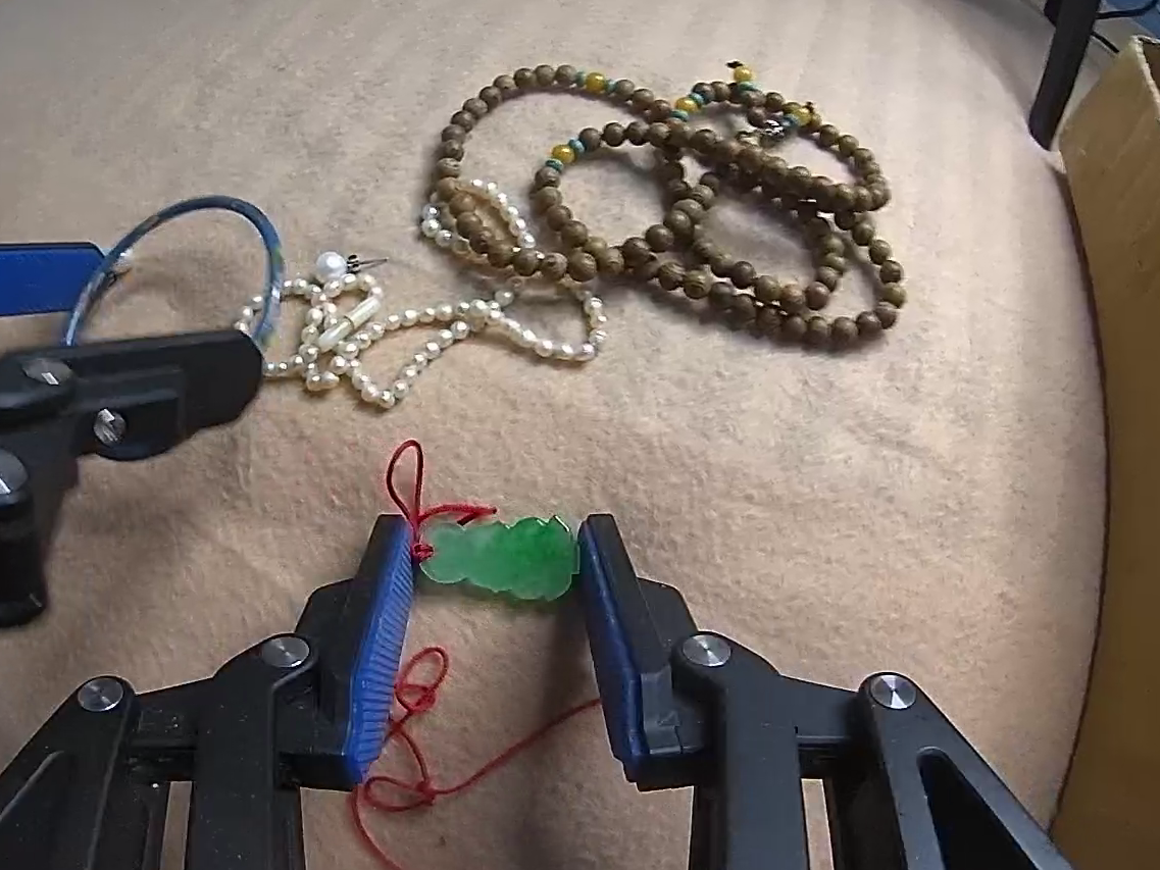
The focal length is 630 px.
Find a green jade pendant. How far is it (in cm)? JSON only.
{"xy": [527, 560], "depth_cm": 11.8}
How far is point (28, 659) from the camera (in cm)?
11.8
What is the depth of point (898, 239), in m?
0.14
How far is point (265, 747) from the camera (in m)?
0.06
